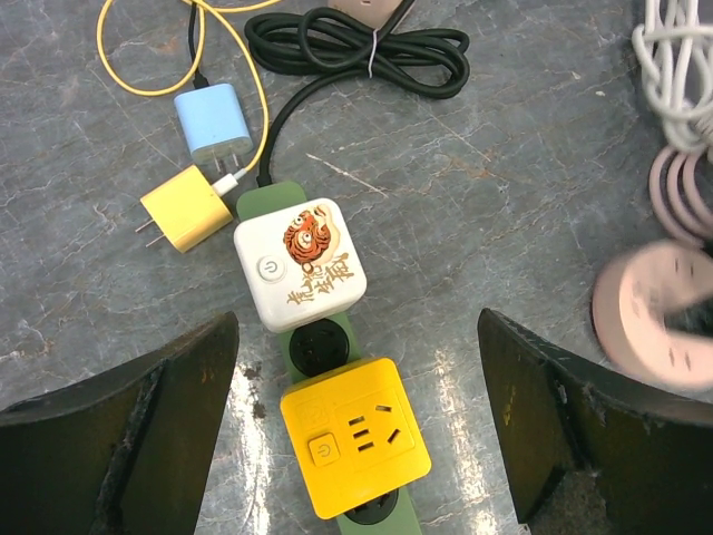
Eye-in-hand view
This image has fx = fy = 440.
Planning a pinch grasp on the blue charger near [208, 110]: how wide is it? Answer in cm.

4.0

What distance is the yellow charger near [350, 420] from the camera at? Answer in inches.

8.1

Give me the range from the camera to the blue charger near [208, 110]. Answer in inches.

11.6

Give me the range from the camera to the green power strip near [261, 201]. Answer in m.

0.285

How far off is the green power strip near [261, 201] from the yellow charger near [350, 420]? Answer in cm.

15.2

